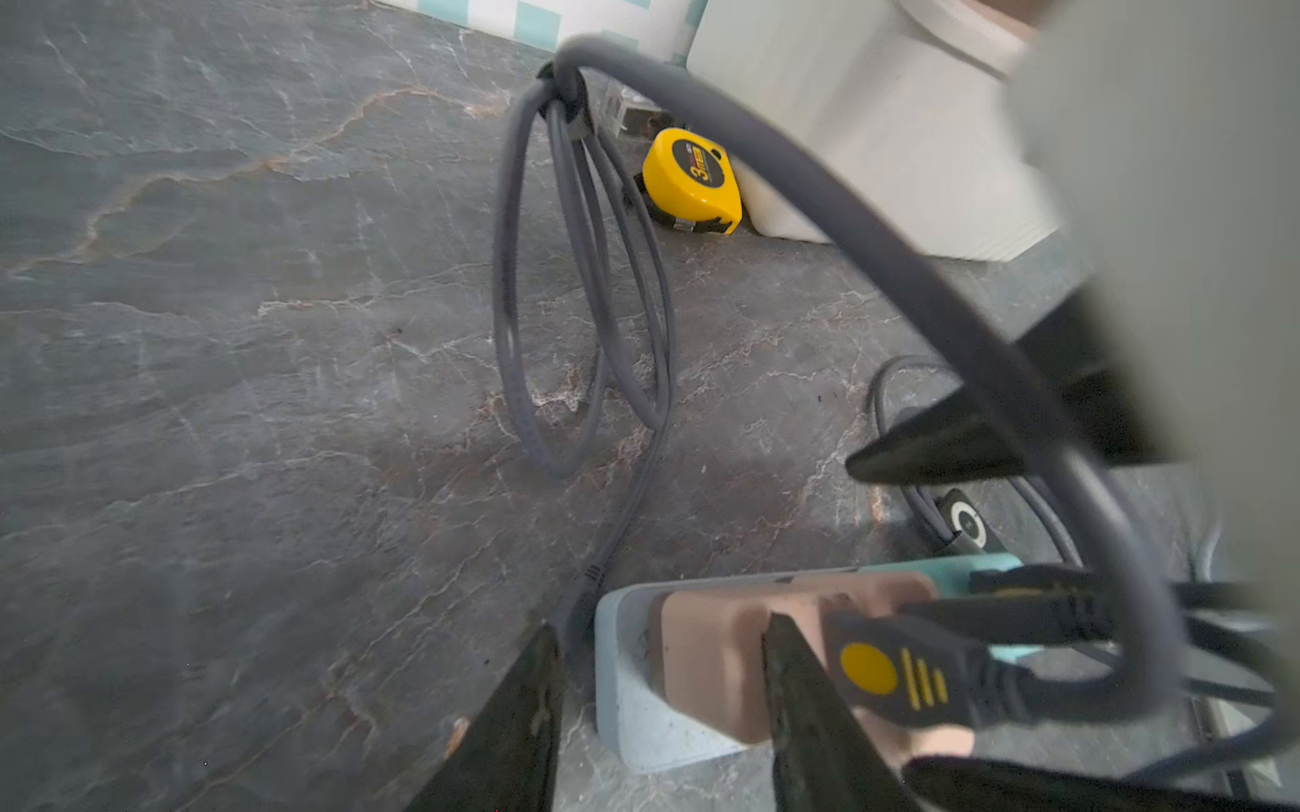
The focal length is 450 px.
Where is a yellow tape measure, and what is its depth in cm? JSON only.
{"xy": [692, 179], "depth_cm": 24.6}
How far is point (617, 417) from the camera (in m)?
0.194
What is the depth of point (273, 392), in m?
0.147
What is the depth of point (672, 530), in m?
0.181
